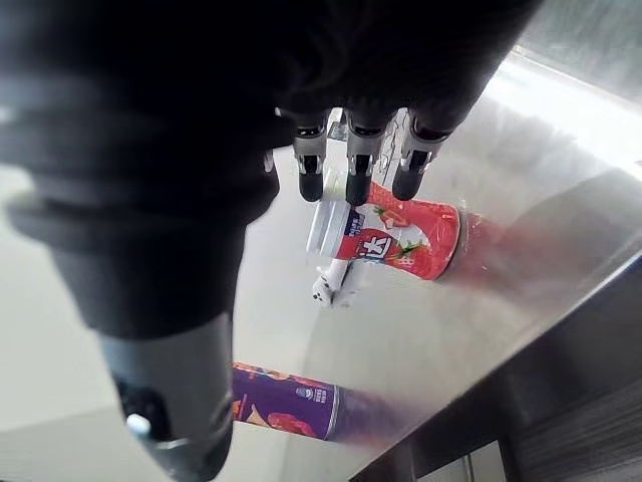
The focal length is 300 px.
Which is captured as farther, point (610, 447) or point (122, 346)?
point (610, 447)

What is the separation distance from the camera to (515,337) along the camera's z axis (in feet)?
0.488

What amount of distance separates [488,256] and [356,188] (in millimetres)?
93

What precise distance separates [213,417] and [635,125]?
185 millimetres

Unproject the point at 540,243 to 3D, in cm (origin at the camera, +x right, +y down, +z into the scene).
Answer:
(11.2, -0.4, 15.0)

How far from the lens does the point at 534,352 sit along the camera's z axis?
0.139 m

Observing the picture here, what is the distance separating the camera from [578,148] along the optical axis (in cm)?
14.4

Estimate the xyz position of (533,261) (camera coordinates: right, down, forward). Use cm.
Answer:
(11.0, 0.5, 15.1)

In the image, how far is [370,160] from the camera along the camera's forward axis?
0.158 metres

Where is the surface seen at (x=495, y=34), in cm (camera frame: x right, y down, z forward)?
(3.8, -4.5, 6.3)

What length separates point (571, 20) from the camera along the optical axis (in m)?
0.168

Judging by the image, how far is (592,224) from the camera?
0.125 meters

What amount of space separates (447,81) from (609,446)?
0.973m

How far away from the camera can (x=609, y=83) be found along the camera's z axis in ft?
0.443

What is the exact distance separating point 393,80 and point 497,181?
0.162 m

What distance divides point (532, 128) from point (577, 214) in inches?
2.91

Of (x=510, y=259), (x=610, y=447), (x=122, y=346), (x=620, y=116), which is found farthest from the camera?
(x=610, y=447)

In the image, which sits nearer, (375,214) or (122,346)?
(122,346)

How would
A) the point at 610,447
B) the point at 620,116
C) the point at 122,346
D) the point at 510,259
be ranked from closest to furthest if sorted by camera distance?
1. the point at 122,346
2. the point at 620,116
3. the point at 510,259
4. the point at 610,447

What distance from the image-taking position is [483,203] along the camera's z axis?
208mm

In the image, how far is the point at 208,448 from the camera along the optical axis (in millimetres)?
78

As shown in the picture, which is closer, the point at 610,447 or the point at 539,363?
the point at 539,363

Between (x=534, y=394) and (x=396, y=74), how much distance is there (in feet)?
0.541
